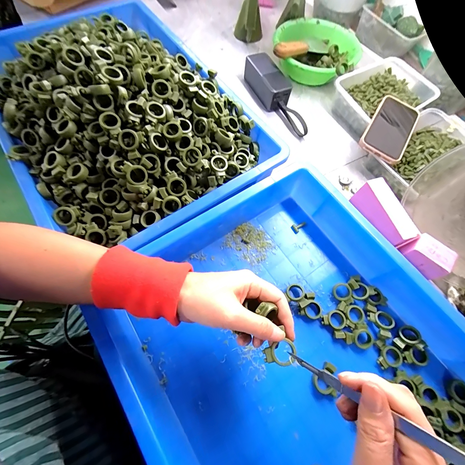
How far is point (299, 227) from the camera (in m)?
0.392
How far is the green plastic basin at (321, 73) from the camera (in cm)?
54.9
